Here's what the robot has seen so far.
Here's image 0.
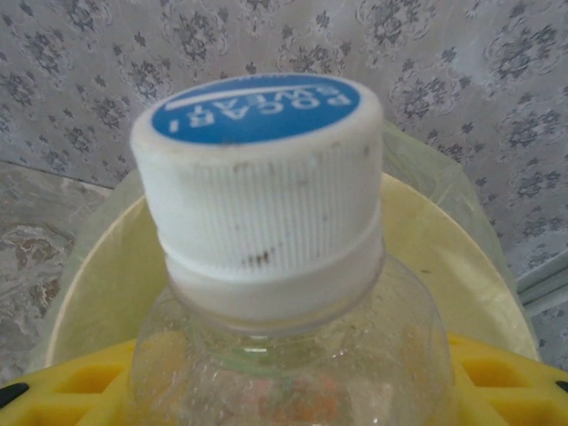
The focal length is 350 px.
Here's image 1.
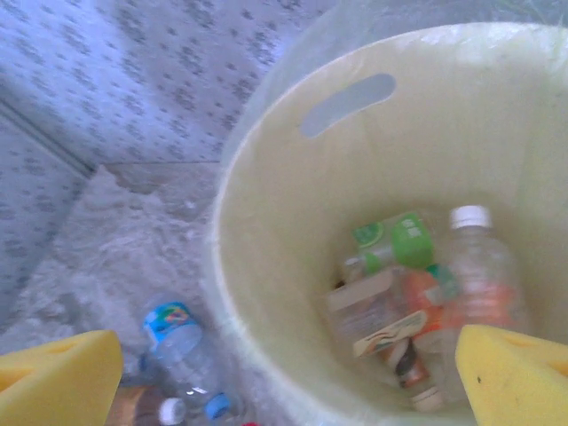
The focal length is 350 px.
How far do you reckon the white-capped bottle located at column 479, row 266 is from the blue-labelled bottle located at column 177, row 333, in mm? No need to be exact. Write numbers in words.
Three hundred seventy-two millimetres

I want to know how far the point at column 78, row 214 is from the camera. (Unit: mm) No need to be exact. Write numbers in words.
Seven hundred eighty-two millimetres

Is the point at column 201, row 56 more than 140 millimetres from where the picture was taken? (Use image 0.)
Yes

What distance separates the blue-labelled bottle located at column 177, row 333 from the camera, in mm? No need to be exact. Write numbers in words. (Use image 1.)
Four hundred sixty-three millimetres

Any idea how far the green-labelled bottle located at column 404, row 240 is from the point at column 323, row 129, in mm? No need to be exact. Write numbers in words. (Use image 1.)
One hundred fifty-two millimetres

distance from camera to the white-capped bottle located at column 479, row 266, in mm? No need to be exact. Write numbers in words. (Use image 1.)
Three hundred twenty-one millimetres

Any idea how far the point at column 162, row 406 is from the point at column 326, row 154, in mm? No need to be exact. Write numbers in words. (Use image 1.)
Three hundred seventy-seven millimetres

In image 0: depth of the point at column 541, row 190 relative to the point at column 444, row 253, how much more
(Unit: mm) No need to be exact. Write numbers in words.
One hundred forty-seven millimetres

